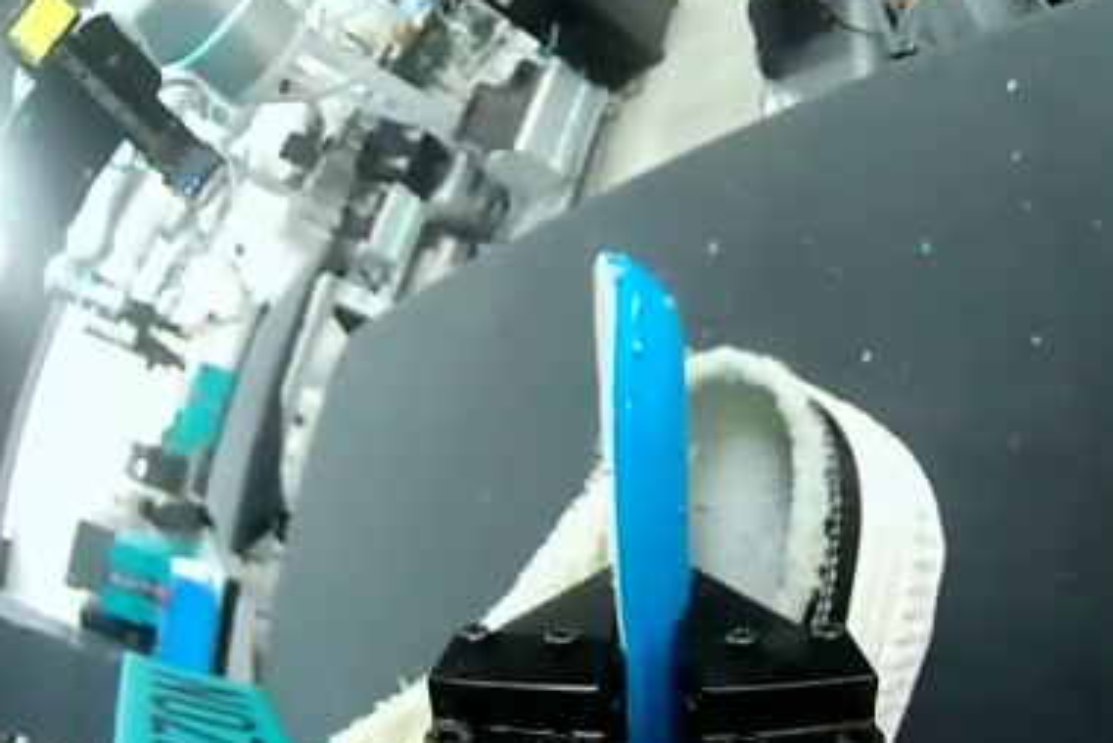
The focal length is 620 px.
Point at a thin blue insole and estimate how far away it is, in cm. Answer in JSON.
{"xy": [635, 488], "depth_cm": 8.8}
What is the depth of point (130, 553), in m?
1.248
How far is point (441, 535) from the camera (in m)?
0.308
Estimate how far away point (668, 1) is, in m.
2.096
